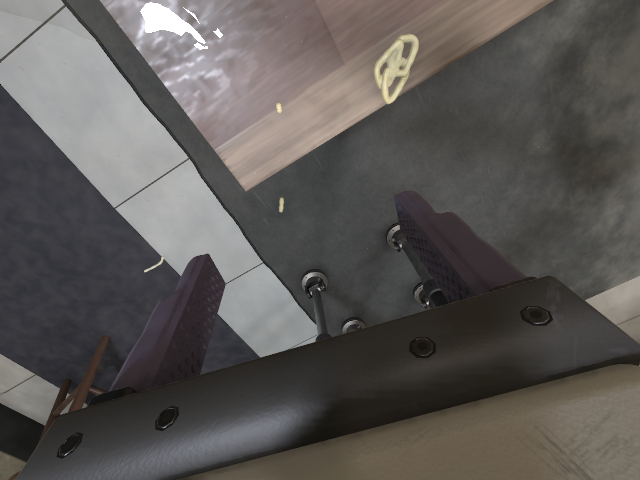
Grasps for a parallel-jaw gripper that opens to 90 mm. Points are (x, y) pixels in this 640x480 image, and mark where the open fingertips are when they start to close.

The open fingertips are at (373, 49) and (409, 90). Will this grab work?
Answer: Yes

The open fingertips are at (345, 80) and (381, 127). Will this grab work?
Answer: No

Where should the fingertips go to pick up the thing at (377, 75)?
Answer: [[373, 44], [415, 87]]

